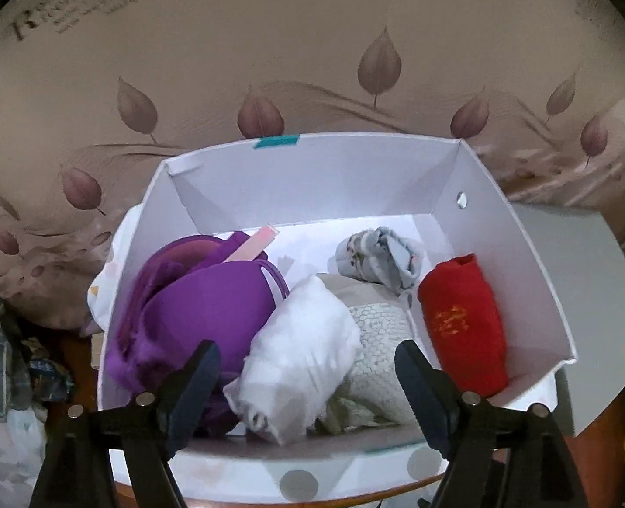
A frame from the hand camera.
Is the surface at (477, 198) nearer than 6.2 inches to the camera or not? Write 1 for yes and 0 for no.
0
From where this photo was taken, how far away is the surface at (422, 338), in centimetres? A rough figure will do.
23 centimetres.
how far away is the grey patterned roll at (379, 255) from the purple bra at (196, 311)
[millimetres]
144 millimetres.
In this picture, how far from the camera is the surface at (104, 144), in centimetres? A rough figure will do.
26 centimetres.
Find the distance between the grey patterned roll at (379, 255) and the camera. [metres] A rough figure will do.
0.21 metres.
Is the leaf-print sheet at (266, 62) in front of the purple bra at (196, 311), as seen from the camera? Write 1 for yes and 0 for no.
0
